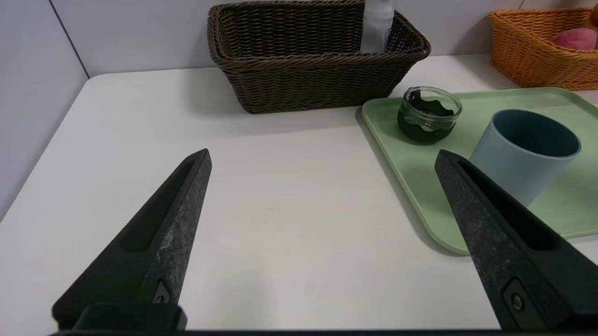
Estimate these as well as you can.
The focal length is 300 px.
the spot at (189, 136) vs the orange basket at pixel (528, 61), which is further away
Answer: orange basket at pixel (528, 61)
Quick sanity check: the spot at (304, 236) more than 0.2 m out from the camera?
Answer: Yes
which one is more distant the spot at (191, 129) or the spot at (486, 204)
Answer: spot at (191, 129)
How far is the spot at (63, 125) from where the picture was taken? I need it in m. Just the number.
Answer: 0.416
The spot at (189, 136) to the orange basket at pixel (528, 61), how far? I need it in m. Just the number.
Answer: 0.556
Need the closer of the spot at (472, 317) and the spot at (17, 199) to the camera.
Answer: spot at (472, 317)
What is the true 3D distance from the spot at (17, 199) to the spot at (472, 317)? I need it in m. Just the number.
Answer: 0.470
